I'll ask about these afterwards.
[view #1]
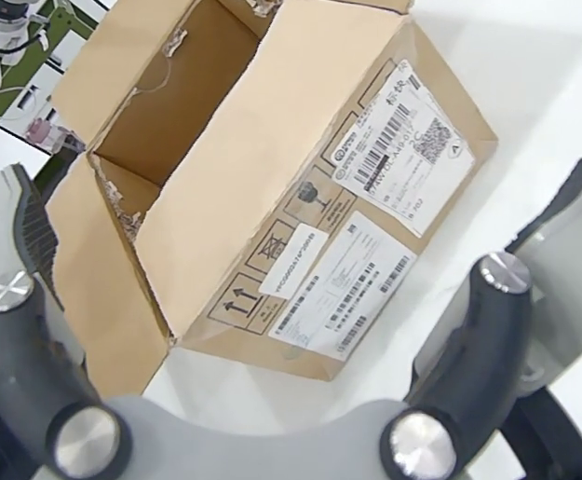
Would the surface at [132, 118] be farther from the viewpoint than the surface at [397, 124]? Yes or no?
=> Yes
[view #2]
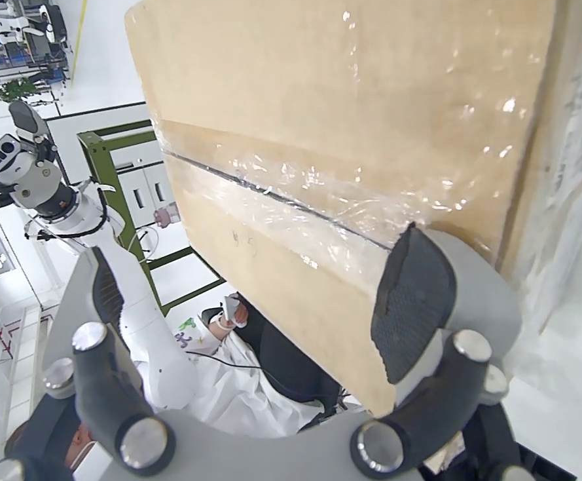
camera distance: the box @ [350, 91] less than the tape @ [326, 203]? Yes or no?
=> Yes
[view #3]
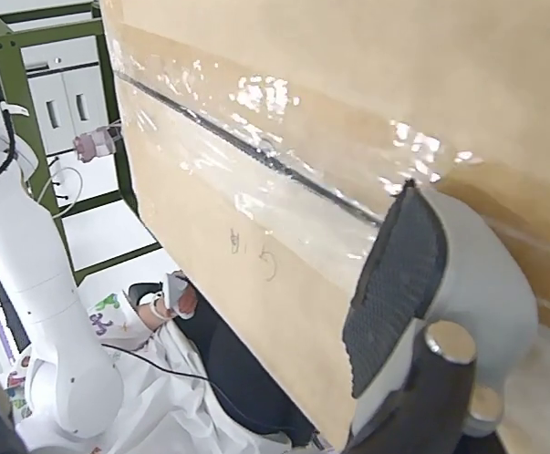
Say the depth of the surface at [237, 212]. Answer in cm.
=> That's 19.4 cm.
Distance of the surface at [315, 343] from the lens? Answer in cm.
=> 18.3 cm from the camera.
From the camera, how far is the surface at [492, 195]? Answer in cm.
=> It's roughly 9.7 cm from the lens.
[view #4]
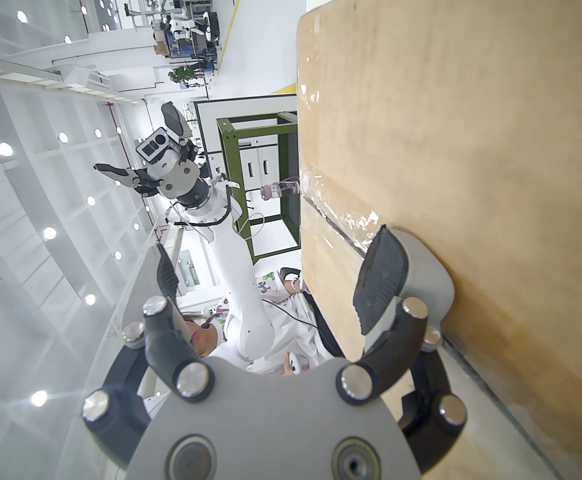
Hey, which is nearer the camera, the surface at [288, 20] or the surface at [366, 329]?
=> The surface at [366, 329], it seems.
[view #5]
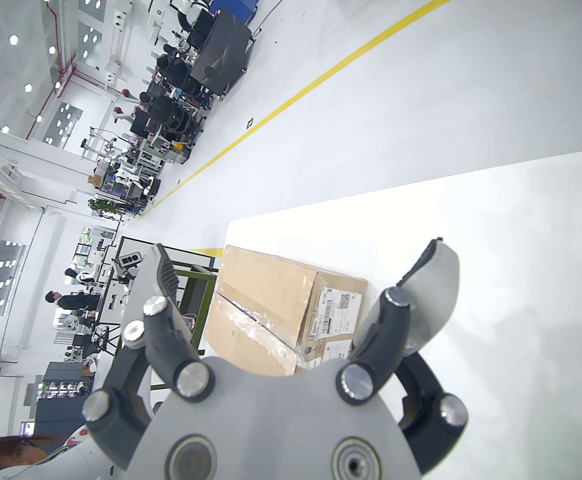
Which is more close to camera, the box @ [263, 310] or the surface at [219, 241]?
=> That's the box @ [263, 310].
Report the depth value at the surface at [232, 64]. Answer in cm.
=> Roughly 318.7 cm from the viewpoint.
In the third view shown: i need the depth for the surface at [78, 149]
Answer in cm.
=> Around 107.9 cm.
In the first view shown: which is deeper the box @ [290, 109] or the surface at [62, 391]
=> The box @ [290, 109], by depth.
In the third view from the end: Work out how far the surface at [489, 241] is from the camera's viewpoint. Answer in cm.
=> Approximately 9.1 cm.
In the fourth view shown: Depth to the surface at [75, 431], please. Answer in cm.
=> Depth: 316.0 cm.
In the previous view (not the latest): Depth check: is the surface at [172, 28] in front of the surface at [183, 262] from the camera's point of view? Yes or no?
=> Yes
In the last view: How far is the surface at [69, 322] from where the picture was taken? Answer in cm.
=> 437.4 cm, roughly.
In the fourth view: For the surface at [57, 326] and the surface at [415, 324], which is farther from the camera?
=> I'd go with the surface at [57, 326].
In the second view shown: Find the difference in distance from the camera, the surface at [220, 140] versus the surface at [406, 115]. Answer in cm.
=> Roughly 10.5 cm farther from the camera.
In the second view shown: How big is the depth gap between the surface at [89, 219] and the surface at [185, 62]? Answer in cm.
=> Approximately 29.4 cm.
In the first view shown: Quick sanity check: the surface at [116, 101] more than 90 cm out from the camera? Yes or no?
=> No
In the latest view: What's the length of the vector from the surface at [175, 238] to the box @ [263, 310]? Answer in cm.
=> Roughly 383.0 cm.
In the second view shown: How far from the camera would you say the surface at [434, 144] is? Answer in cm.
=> About 8.7 cm from the camera.
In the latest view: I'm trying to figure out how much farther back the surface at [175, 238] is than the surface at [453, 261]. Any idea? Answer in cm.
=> About 367.1 cm further away.
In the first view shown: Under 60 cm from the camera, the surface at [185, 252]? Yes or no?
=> Yes
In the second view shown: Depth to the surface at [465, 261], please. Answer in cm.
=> Roughly 8.3 cm from the viewpoint.
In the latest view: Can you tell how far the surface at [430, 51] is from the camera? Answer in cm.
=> Estimated at 111.0 cm.
